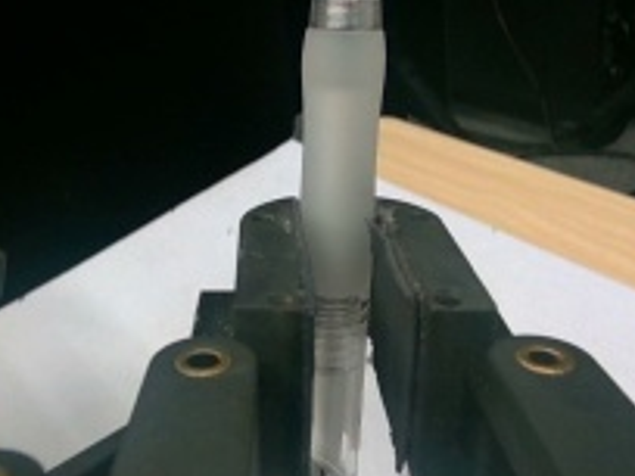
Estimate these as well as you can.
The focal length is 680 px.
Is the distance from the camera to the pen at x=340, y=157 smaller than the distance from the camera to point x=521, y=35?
Yes

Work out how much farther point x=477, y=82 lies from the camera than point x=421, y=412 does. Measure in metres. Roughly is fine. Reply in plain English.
It's 1.53 meters farther away.

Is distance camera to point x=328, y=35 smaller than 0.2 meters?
Yes

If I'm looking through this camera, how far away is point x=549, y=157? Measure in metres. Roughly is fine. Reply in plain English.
1.59 meters, roughly.

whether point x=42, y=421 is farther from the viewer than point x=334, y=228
Yes

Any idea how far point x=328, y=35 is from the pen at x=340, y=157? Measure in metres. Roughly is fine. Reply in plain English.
The distance is about 0.02 meters.

